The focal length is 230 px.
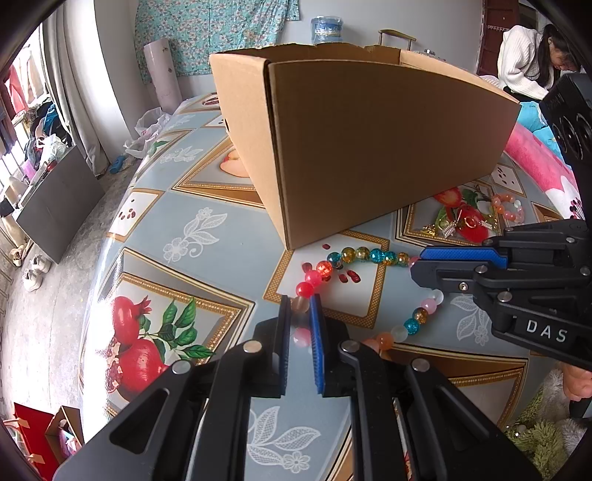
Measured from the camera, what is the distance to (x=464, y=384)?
0.091 meters

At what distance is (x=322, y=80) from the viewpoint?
7.0cm

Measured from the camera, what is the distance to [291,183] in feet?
0.357

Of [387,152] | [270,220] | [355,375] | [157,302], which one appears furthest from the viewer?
[270,220]

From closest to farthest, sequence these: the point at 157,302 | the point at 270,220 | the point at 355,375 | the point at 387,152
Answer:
the point at 355,375 < the point at 387,152 < the point at 157,302 < the point at 270,220

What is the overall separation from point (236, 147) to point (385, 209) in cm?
16.8

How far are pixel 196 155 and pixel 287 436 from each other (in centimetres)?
28.5

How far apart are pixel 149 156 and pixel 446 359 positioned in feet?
1.320

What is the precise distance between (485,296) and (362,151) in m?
0.095

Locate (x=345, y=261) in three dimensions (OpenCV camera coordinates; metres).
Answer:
(0.032, 0.008, 0.149)

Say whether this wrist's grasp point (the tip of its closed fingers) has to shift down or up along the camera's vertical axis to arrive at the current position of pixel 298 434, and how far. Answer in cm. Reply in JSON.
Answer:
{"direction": "down", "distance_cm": 6.1}

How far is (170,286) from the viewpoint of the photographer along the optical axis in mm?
142

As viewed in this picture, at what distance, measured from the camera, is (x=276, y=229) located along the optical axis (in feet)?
0.547

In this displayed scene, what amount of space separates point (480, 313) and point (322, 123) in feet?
0.518

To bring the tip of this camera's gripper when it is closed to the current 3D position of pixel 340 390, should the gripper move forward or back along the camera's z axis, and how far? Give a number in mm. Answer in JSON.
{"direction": "back", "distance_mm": 62}

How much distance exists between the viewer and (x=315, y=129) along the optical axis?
88 millimetres

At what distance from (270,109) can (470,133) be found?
0.165m

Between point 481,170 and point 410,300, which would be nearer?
point 410,300

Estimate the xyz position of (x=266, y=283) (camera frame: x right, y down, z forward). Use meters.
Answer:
(-0.019, 0.022, 0.143)

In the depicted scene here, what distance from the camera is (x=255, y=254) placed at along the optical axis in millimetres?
156

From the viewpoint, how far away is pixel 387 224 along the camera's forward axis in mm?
167

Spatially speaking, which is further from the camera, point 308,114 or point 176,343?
point 176,343

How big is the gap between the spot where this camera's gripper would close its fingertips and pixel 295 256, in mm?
38

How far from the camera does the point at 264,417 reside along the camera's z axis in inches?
3.75

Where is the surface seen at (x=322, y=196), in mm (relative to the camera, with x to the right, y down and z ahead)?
(15, -30, 124)

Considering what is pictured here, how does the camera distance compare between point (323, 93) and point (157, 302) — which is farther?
point (157, 302)

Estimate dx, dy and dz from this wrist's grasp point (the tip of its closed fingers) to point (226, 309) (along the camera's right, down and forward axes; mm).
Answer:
(-43, 3, 3)
